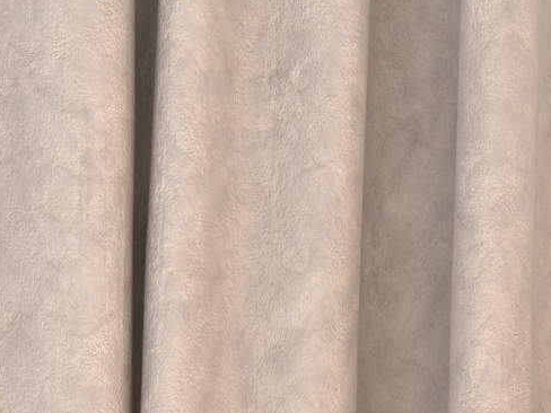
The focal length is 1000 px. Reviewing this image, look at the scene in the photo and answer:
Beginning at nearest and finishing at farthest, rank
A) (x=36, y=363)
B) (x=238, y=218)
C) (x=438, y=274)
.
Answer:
(x=36, y=363), (x=238, y=218), (x=438, y=274)

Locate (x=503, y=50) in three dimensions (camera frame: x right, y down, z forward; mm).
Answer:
(134, -92, 580)

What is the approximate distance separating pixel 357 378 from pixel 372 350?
0.15ft

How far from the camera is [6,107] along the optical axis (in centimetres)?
59

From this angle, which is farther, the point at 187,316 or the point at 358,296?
the point at 358,296

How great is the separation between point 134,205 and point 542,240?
0.87ft

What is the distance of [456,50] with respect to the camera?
671 millimetres

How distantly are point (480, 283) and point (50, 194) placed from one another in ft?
0.83

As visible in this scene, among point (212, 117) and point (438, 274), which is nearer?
point (212, 117)

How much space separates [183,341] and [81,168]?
115 millimetres

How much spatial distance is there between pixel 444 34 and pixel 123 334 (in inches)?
11.5

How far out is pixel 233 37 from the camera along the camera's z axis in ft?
2.02

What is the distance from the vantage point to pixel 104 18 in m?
0.57

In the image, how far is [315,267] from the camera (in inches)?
24.0

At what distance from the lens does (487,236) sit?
22.8 inches

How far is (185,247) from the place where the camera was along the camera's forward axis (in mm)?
586

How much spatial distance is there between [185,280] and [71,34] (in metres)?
0.15

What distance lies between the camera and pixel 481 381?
22.8 inches

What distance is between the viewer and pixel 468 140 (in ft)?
1.93

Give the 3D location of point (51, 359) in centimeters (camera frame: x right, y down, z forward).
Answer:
(-13, 9, 58)

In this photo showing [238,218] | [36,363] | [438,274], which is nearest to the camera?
[36,363]

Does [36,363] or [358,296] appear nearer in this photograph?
[36,363]

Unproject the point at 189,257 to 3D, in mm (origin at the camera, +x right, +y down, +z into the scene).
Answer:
(-50, 30, 587)
